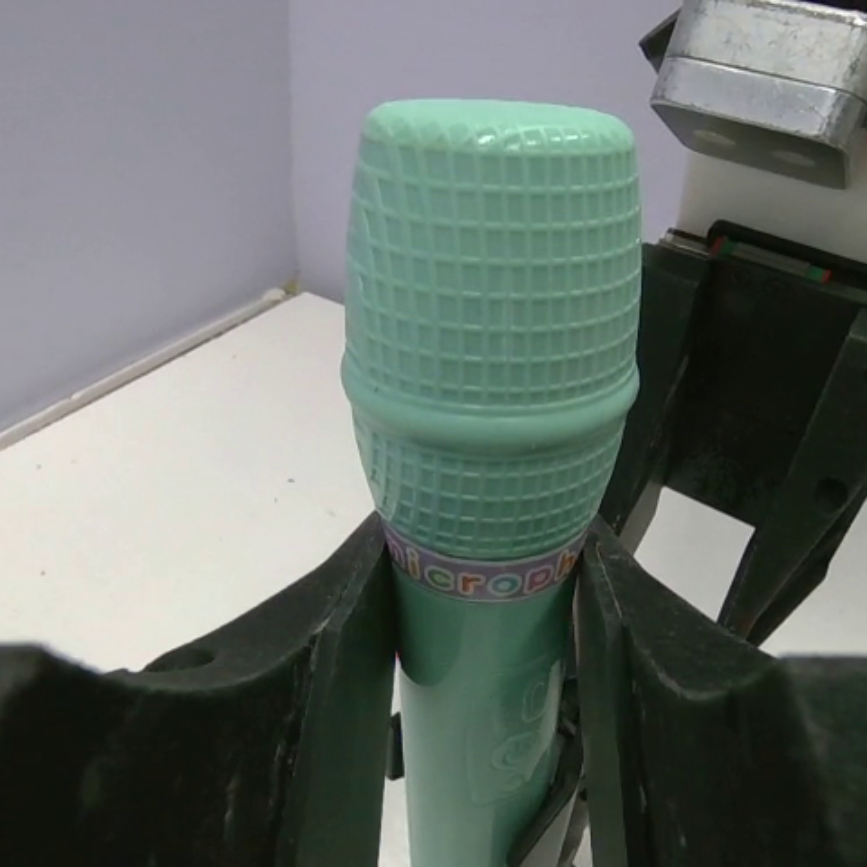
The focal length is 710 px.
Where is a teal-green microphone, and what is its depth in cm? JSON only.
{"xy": [492, 378], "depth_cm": 8.3}
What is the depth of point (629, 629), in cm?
8.5
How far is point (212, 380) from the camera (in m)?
0.637
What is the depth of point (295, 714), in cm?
6.7
